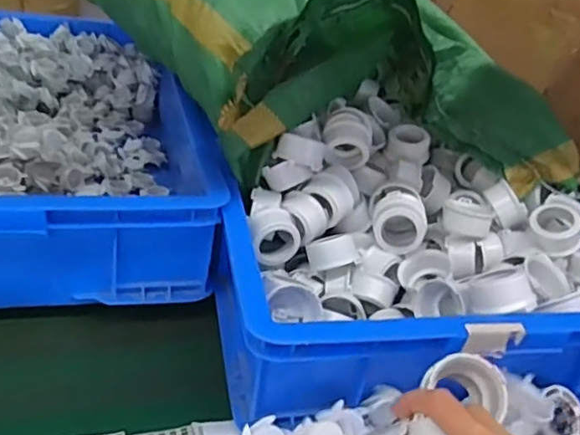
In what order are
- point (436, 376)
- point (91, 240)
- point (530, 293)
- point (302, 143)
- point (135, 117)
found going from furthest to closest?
point (135, 117)
point (302, 143)
point (91, 240)
point (530, 293)
point (436, 376)

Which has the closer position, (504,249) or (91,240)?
(91,240)

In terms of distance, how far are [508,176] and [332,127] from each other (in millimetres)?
197

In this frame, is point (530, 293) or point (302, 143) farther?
point (302, 143)

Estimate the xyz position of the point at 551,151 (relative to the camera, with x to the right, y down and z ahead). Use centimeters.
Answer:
(28.8, -7.2, 65.7)

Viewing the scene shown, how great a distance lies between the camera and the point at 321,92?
2.079 feet

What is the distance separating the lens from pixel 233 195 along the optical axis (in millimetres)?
577

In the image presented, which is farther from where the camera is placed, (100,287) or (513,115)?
(513,115)

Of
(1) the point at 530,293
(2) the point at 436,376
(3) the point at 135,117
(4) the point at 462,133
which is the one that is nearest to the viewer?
(2) the point at 436,376

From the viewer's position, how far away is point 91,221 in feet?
1.700

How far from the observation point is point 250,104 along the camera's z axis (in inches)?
24.50

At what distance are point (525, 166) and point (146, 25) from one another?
1.643 feet

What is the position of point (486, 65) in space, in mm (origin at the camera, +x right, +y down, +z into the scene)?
(243, -188, 734)

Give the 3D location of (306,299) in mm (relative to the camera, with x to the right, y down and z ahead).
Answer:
(15, 71, 528)

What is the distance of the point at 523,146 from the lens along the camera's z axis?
0.672m

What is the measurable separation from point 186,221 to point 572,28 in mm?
713

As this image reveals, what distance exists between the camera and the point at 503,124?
696 mm

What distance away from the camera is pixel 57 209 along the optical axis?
507 mm

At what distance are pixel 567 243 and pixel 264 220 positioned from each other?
299 mm

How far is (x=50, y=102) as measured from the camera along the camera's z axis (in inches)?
34.82

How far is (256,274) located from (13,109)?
0.547m

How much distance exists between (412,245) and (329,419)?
212 millimetres

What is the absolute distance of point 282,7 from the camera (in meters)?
0.700
